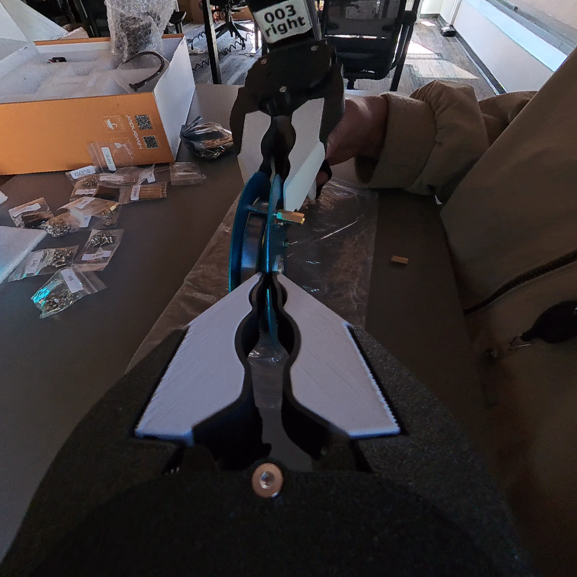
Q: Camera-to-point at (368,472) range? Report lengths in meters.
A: Around 0.057 metres.
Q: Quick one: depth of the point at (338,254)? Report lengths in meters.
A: Around 0.297 metres.
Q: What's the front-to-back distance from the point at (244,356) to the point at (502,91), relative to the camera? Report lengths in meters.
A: Around 2.637 metres.
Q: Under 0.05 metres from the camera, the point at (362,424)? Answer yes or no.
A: No.
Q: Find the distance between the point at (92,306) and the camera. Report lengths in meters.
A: Around 0.246 metres.
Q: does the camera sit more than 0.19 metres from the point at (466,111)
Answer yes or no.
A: Yes.
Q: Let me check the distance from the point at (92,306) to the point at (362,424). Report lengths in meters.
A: Around 0.270 metres.
